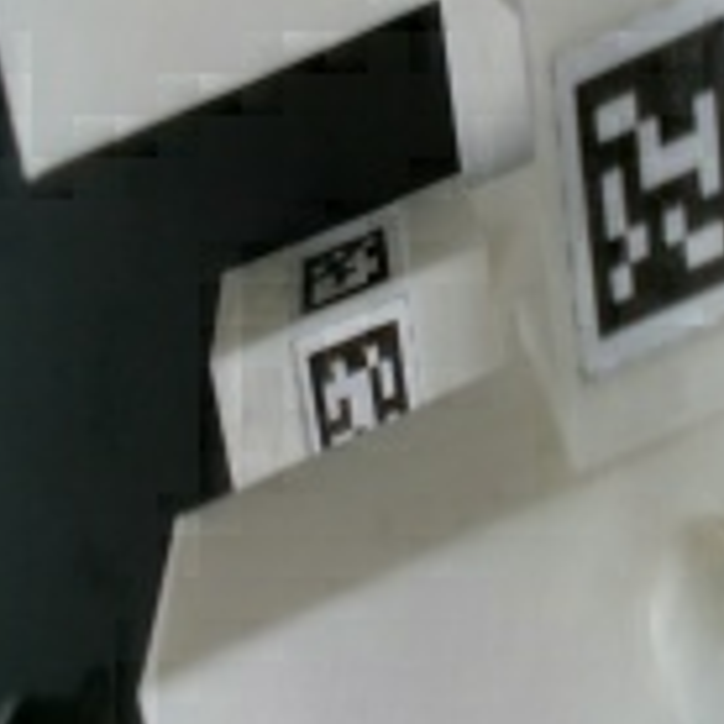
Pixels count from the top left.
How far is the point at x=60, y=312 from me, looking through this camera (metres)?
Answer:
The depth is 0.207 metres.
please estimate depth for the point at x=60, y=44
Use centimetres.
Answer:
It's roughly 9.5 centimetres from the lens.
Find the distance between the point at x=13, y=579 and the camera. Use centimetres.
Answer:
Maybe 22.0 centimetres.
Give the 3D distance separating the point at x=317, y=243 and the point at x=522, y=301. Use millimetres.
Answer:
Close to 77 millimetres.
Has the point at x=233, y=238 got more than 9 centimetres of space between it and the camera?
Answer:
Yes.
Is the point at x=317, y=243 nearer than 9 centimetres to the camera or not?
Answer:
No.
